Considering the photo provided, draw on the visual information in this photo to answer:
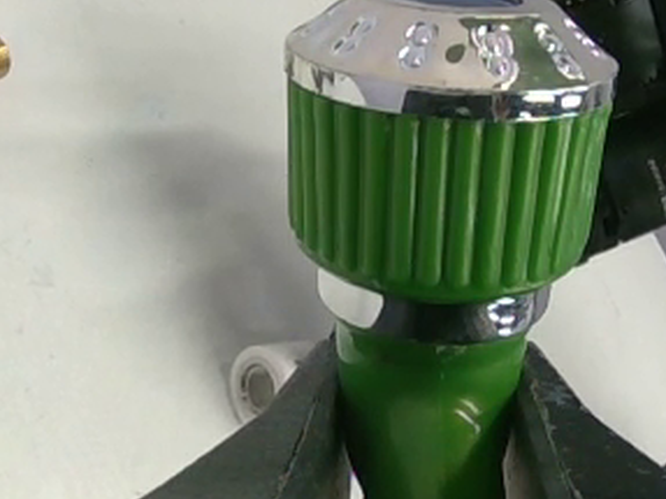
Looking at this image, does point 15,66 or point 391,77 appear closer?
point 391,77

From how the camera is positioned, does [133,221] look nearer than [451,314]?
No

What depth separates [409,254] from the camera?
101mm

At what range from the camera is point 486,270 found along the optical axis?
0.10 metres

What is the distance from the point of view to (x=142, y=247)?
41.6cm

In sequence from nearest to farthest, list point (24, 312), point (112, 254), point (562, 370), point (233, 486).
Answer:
point (233, 486) → point (24, 312) → point (112, 254) → point (562, 370)

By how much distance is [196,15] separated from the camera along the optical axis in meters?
0.51

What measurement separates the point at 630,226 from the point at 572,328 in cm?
28.2

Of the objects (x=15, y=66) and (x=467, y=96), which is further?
(x=15, y=66)

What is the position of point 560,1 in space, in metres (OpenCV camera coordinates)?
(0.080, -0.088, 0.314)

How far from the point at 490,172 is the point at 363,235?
0.052 feet

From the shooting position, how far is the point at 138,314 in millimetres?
398

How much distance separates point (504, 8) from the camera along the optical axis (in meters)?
0.10

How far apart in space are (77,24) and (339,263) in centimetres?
38.2

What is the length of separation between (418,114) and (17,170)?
0.33 metres

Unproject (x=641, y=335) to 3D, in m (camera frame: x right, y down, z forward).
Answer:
(0.243, 0.067, 0.694)

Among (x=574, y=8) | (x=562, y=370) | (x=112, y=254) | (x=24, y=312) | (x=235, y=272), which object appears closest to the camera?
(x=574, y=8)

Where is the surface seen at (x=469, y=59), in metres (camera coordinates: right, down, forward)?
(0.015, -0.020, 0.095)

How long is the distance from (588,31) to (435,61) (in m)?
0.25

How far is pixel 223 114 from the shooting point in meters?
0.49

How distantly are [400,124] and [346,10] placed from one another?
1.9 cm

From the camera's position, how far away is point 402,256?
0.10 metres

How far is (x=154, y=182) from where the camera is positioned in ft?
1.44
